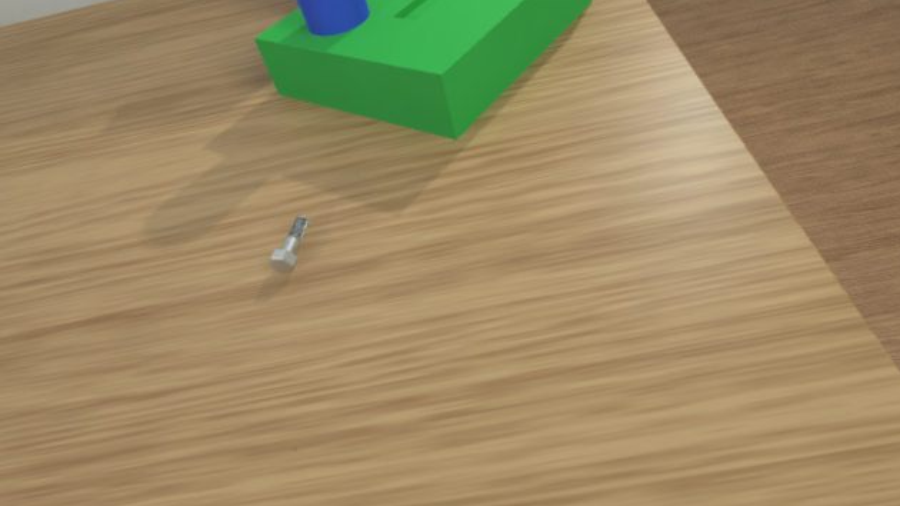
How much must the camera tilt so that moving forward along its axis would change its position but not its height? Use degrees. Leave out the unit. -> 44
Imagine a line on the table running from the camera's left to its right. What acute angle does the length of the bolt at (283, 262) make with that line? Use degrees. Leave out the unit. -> 80
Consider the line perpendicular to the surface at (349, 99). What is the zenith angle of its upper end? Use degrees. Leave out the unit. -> 90
